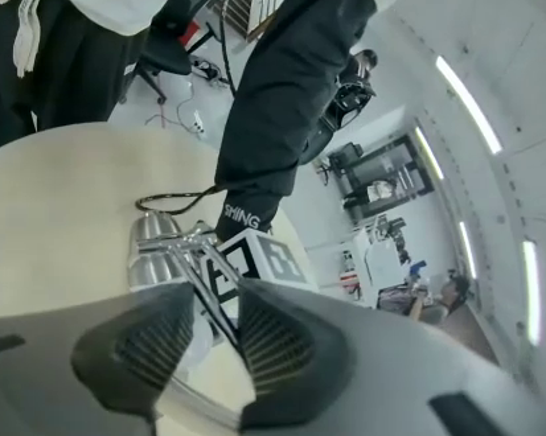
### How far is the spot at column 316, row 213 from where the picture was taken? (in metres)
3.662

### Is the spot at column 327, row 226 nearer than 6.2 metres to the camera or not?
yes

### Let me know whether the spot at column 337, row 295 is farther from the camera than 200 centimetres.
yes

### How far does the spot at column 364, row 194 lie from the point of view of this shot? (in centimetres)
531.3

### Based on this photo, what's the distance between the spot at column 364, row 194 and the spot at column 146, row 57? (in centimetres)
552.3

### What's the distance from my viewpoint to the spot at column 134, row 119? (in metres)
1.163

